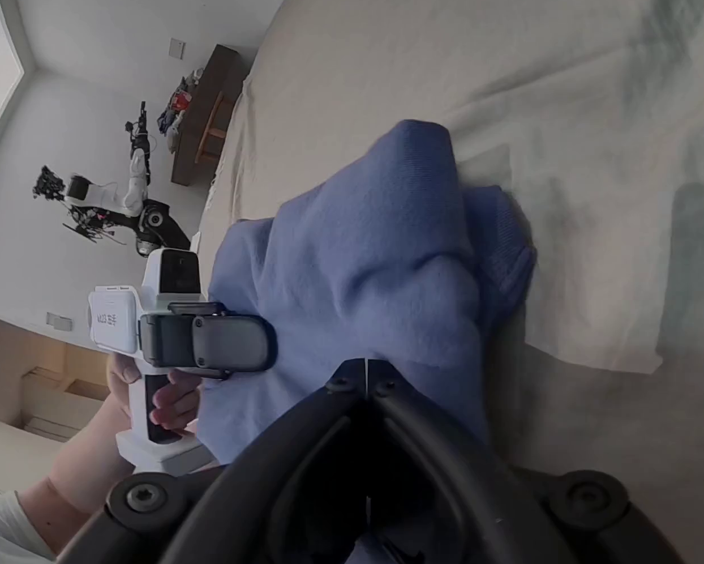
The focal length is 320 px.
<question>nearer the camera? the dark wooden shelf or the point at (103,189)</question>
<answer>point at (103,189)</answer>
